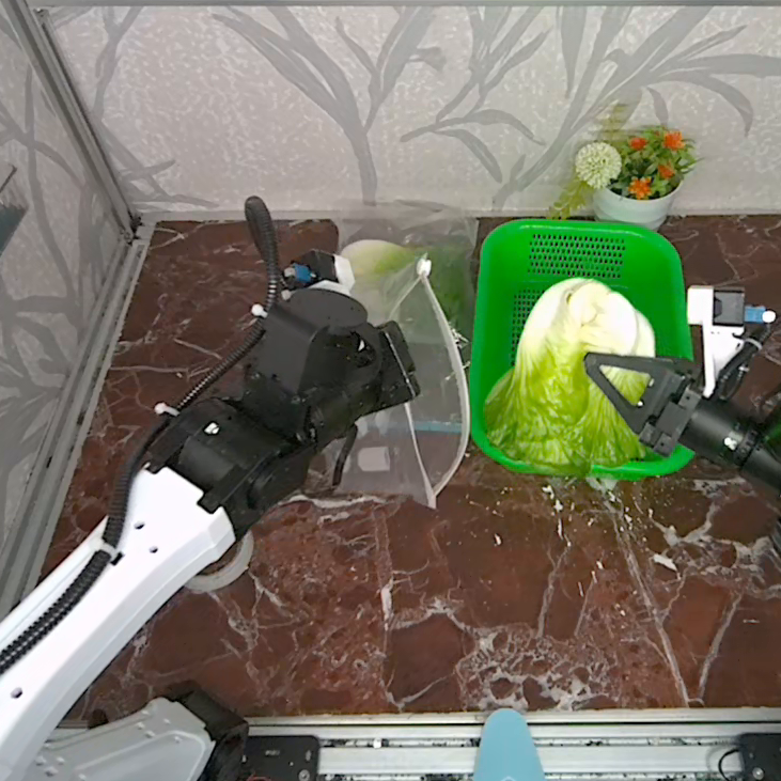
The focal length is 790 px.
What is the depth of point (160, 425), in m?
0.537
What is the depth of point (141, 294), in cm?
114.3
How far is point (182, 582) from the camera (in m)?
0.490
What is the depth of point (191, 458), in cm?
50.6
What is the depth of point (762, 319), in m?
0.653
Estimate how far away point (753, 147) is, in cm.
118.8
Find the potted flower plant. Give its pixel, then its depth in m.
(634, 180), 1.102 m
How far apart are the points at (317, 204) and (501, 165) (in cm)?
30.4
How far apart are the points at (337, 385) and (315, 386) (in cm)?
1.7
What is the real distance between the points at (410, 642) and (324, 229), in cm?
62.5
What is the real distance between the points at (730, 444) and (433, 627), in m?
0.399
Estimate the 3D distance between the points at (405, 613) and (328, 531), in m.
0.131
